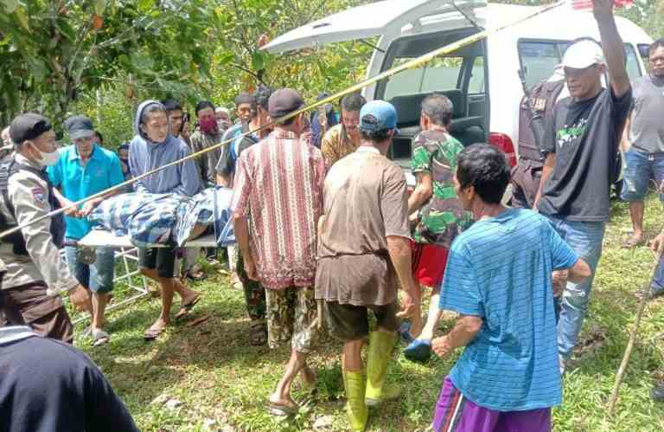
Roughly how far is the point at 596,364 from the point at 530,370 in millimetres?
1582

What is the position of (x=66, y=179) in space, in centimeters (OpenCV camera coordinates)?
(-197, -27, 416)

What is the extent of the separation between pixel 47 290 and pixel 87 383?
74.4 inches

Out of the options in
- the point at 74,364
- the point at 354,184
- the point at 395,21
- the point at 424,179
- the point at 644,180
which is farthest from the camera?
the point at 644,180

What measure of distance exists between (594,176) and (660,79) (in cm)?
246

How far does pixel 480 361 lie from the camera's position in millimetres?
1981

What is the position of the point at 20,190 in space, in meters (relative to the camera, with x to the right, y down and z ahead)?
(-1.52, -0.13, 2.73)

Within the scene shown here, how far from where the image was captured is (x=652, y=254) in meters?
4.76

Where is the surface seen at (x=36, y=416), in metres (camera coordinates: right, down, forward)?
(-0.62, 0.42, 1.18)

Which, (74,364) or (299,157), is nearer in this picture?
(74,364)

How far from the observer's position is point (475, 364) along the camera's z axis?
1991mm

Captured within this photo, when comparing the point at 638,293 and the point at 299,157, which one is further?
the point at 638,293

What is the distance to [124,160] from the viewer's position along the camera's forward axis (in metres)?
6.33

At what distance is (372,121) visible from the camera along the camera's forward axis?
2752mm

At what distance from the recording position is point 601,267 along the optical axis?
181 inches

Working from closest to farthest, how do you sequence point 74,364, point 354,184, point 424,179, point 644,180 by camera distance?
1. point 74,364
2. point 354,184
3. point 424,179
4. point 644,180

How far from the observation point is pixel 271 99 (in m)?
3.03

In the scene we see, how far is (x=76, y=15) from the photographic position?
550 centimetres

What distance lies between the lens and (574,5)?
116 inches

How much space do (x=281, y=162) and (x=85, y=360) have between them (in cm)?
184

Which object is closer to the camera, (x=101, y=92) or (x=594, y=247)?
(x=594, y=247)

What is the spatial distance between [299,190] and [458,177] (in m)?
1.18

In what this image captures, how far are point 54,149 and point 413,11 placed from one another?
8.57ft
